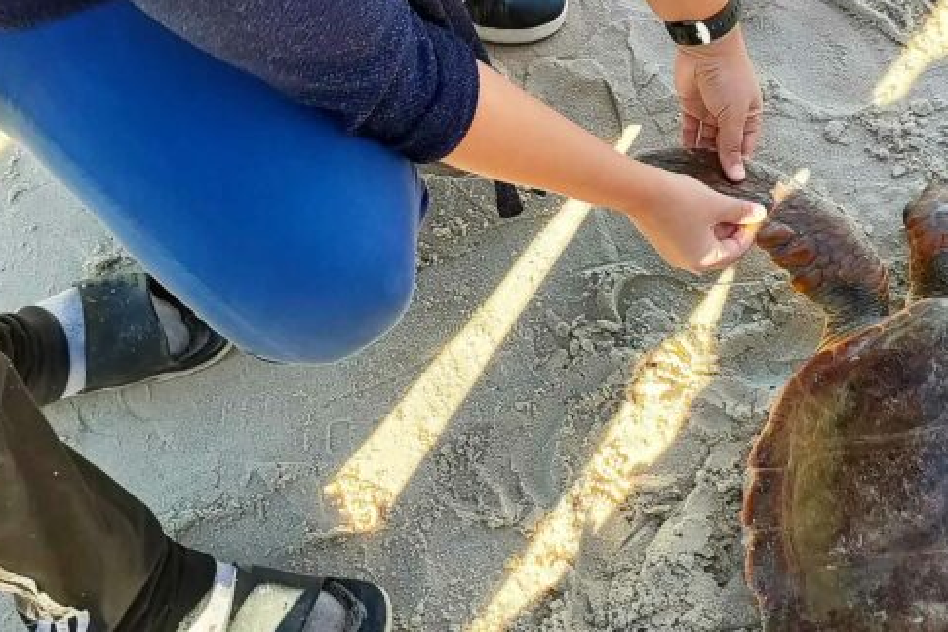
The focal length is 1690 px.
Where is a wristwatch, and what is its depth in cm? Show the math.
Pixel: (707, 26)
Edges: (673, 39), (740, 10)
Span in the image = √((740 - 673)² + (39 - 10)²) = 73 px
Actual span ≈ 6.6 cm
Distance = focal length × actual span / span in the image = 1690 × 6.6 / 73 = 152.8 cm
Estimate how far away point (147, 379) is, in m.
1.725
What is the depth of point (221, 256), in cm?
136.5
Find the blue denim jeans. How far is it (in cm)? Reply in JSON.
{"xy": [203, 176], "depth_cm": 134.5}
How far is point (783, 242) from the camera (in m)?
1.605
